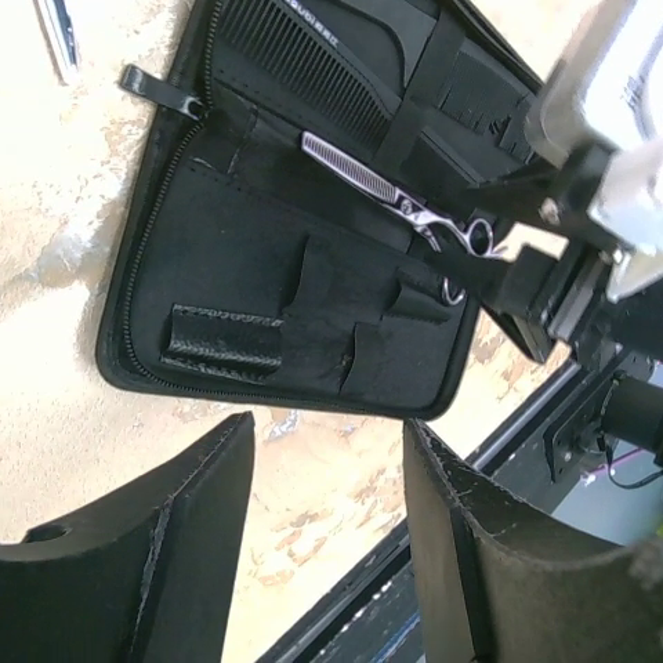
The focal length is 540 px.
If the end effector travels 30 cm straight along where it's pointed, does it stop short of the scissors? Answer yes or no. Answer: No.
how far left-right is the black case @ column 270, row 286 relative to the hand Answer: Left by 3.0 cm.
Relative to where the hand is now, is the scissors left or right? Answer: Right.
